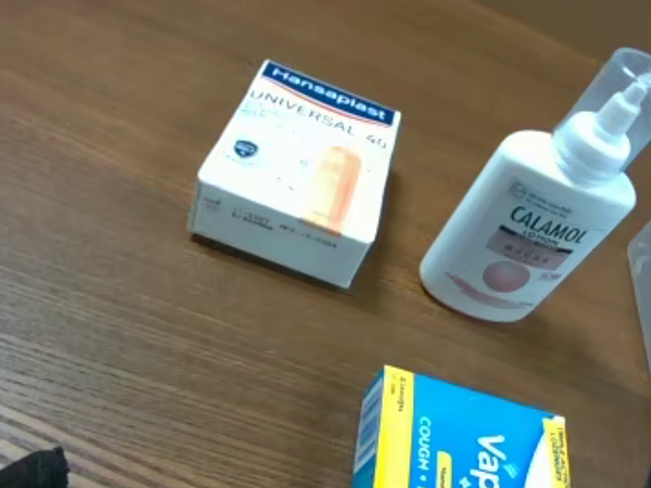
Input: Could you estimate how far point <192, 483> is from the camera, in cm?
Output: Roughly 20.8 centimetres.
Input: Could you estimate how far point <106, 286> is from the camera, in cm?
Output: Depth: 25.1 centimetres.
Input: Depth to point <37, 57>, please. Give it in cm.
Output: Roughly 33.3 centimetres.
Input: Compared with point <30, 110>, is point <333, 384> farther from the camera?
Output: no
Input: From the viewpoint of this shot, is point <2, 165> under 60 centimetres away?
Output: yes
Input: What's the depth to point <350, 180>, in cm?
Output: Approximately 27.7 centimetres.
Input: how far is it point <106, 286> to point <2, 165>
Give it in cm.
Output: About 8.1 centimetres.
